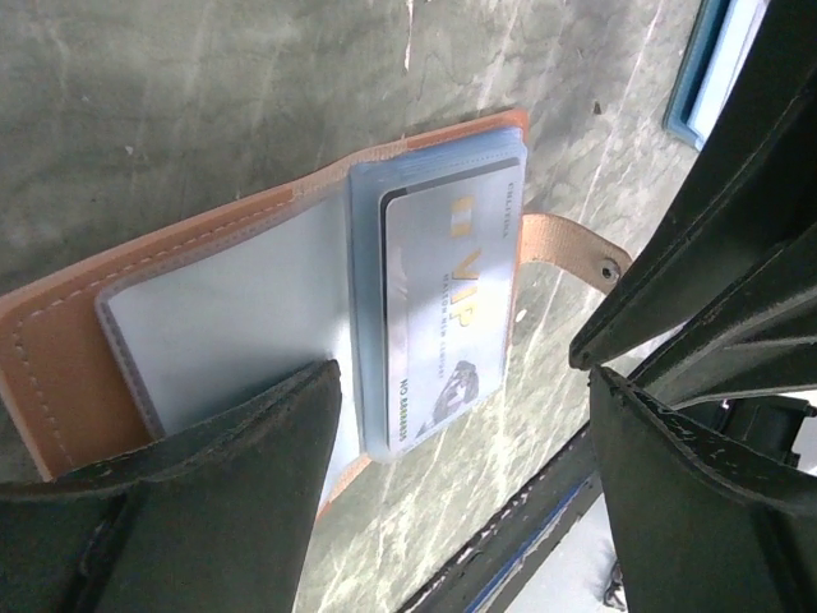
Measured at the fingertips, my distance to the card holder at 143,339 is 7.6 cm.
